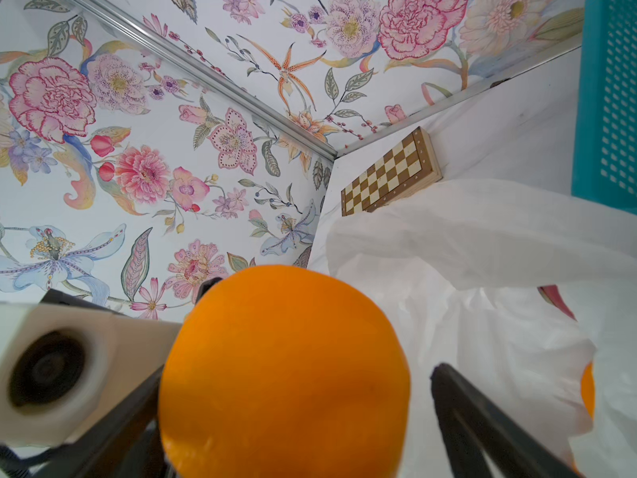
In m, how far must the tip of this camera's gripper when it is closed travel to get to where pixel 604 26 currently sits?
0.426

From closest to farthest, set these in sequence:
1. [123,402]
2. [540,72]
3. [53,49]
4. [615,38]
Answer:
[123,402] < [615,38] < [540,72] < [53,49]

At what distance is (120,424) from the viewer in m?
0.066

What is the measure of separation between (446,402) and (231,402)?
67 mm

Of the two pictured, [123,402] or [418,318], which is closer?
[123,402]

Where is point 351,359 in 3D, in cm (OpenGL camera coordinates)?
(1.0, -3.4, -8.4)

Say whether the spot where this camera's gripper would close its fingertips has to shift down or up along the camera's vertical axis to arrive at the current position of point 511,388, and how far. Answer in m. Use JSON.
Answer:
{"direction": "down", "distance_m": 0.116}

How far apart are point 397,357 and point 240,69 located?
2.483ft

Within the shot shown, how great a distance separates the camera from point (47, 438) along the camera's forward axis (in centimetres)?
7.9

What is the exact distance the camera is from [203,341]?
3.12 inches

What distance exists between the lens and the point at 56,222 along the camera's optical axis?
0.532 meters

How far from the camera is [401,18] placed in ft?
1.522

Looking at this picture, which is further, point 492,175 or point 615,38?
point 492,175

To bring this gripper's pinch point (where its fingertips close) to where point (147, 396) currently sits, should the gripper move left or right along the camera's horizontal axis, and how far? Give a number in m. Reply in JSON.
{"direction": "left", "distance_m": 0.042}

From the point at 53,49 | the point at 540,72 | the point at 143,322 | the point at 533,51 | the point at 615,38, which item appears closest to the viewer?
the point at 143,322

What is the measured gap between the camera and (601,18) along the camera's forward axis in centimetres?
28.0

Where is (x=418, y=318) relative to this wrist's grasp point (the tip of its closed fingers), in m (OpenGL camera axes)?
(0.170, -0.075, -0.363)

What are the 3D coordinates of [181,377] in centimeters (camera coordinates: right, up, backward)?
(-4.0, -3.8, -7.8)

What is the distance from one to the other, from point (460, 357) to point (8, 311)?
17.58 inches

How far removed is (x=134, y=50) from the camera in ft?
1.989

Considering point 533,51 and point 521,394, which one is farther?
point 533,51

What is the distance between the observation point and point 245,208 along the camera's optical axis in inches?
29.91

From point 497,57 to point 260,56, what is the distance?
1.587 ft

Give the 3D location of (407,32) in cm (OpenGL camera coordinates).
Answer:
(16.2, 35.3, -48.2)

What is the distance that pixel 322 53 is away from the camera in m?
0.562

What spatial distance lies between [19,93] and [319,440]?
0.814 metres

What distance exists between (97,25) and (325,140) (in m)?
0.626
